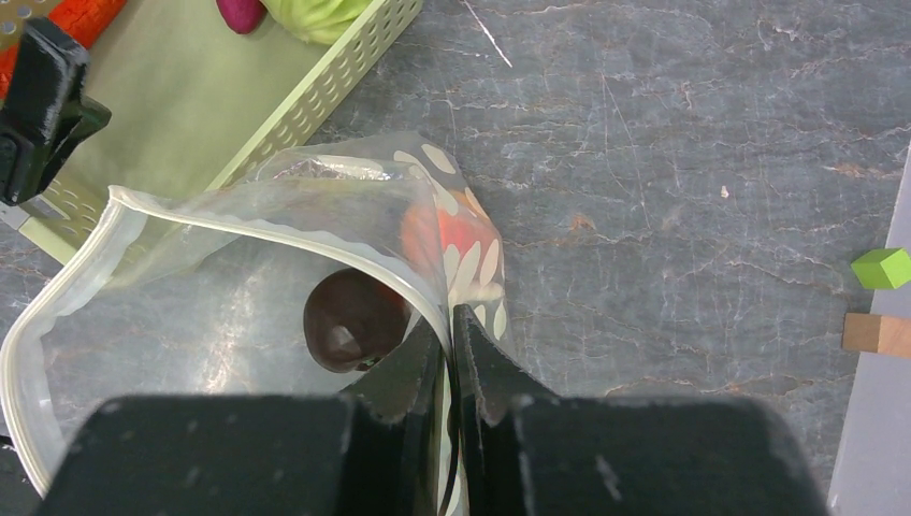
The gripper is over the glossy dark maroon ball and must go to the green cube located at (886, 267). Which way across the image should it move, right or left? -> right
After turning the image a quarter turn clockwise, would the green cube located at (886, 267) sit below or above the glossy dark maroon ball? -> below
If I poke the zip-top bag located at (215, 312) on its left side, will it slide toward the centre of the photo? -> yes
